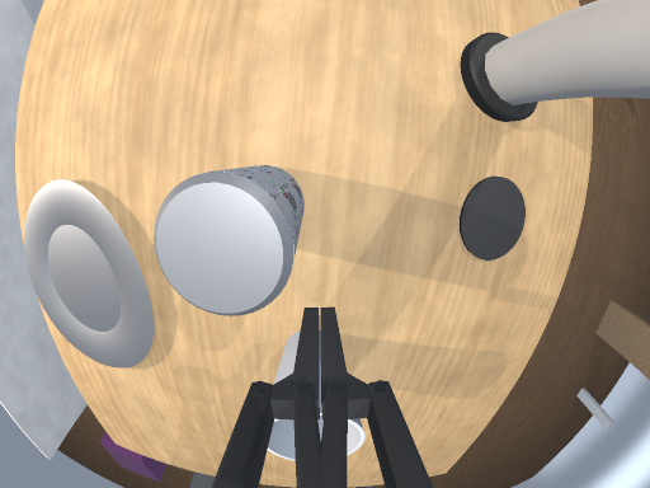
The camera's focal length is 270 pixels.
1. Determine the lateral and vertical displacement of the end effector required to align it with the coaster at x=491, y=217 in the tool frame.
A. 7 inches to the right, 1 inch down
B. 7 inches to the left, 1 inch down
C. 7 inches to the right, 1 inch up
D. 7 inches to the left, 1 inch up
C
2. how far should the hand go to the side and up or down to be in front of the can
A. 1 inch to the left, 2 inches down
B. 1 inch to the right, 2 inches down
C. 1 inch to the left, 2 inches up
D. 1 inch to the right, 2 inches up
C
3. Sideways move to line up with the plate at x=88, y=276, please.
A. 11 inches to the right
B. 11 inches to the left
B
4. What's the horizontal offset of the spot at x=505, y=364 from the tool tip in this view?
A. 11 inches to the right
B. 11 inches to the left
A
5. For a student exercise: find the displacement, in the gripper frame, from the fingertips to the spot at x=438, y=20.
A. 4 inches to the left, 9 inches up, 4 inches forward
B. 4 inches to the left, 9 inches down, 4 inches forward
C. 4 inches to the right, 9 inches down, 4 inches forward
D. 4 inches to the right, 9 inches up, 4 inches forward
D
